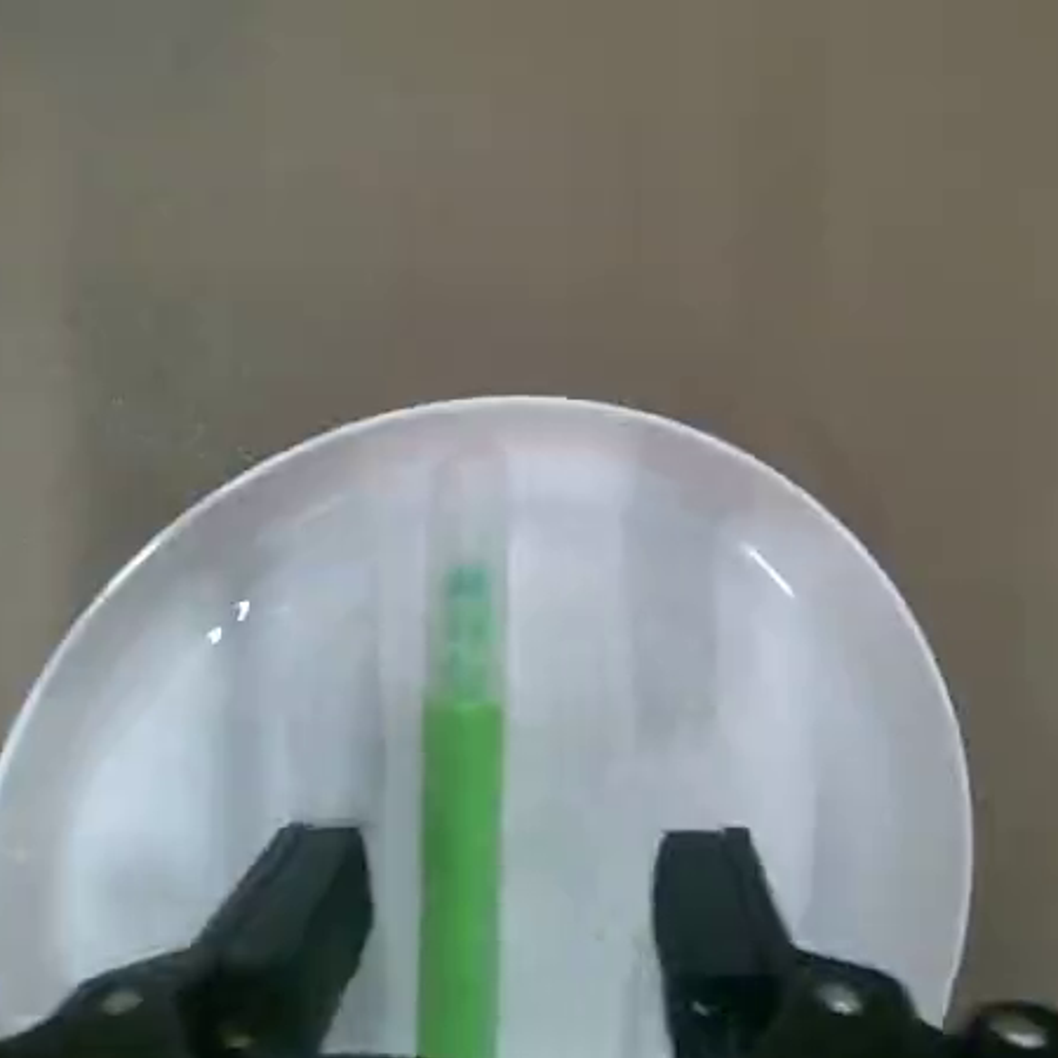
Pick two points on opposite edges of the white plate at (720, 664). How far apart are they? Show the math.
True span ≈ 17.6 cm
Opposite edges: (44, 671), (969, 832)
Span in the image = √((969 − 44)² + (832 − 671)²) = 939 px
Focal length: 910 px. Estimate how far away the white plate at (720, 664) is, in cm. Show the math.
Distance from the camera = focal length × true span / span in the image = 910 × 17.6 / 939 = 17.1 cm
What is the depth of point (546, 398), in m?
0.18
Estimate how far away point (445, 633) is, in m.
0.17
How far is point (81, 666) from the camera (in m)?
0.15
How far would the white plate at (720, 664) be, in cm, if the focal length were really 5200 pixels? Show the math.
Distance from the camera = focal length × true span / span in the image = 5200 × 17.6 / 939 = 97.5 cm
